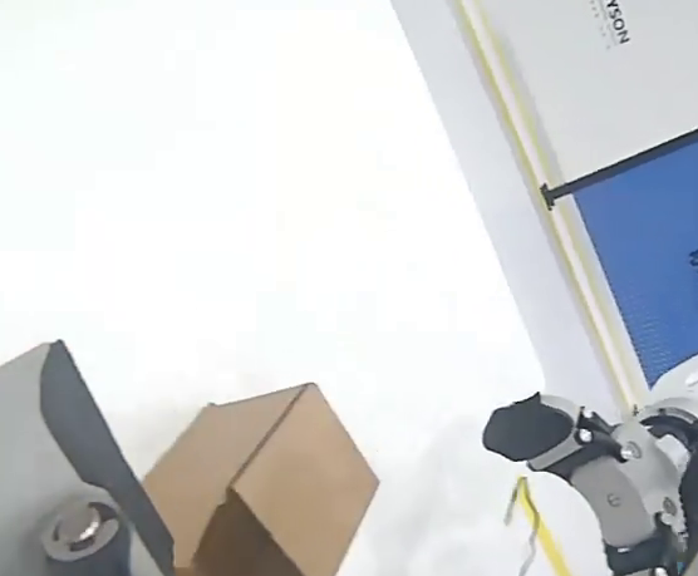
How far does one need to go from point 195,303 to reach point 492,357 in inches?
17.61

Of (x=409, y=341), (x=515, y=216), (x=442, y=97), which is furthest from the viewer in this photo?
(x=515, y=216)

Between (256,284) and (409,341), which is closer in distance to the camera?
(256,284)

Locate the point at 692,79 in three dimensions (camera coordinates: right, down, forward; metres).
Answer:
(1.607, -0.990, 2.743)

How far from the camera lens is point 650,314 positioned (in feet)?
10.659

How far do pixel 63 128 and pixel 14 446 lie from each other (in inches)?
12.07

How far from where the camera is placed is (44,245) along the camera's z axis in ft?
1.057

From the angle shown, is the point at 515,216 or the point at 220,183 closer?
the point at 220,183

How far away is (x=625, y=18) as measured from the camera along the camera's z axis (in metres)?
2.799

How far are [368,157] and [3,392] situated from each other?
0.551 metres

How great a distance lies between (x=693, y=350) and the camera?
10.512ft

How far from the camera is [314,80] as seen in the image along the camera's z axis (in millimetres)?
579

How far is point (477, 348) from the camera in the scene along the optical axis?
27.75 inches

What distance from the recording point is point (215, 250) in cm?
41.8

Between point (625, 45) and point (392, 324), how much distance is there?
286.1 centimetres

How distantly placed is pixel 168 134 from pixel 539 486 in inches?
82.12

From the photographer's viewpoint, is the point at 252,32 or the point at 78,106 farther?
the point at 252,32

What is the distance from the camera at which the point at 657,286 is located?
3.181m

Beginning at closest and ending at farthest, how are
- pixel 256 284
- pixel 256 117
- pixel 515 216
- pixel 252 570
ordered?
pixel 252 570, pixel 256 284, pixel 256 117, pixel 515 216

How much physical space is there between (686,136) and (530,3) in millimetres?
1000

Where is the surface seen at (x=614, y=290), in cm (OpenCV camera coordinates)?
(151.5, 0.4, 330.9)

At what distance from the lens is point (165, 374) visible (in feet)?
1.165

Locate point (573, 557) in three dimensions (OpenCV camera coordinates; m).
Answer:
(0.881, 1.063, 2.185)
